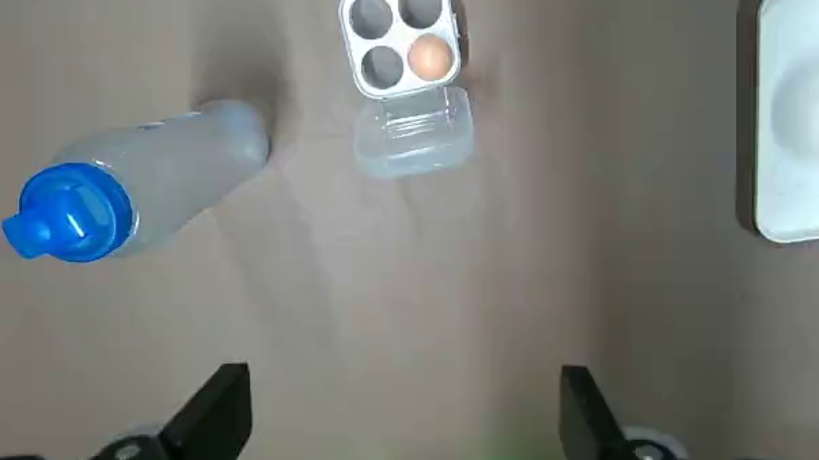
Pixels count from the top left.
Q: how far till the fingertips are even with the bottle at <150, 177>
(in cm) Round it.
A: 20
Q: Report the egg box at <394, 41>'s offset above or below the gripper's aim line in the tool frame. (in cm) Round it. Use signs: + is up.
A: 16
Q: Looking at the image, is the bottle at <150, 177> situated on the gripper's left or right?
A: left
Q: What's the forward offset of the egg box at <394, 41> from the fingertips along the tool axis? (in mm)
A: 361
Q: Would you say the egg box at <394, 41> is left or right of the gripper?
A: left
